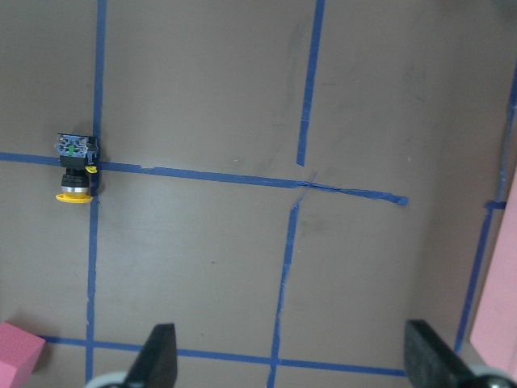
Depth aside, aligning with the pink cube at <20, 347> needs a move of 308 mm left and 158 mm down.
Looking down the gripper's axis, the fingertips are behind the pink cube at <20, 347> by 279 mm.
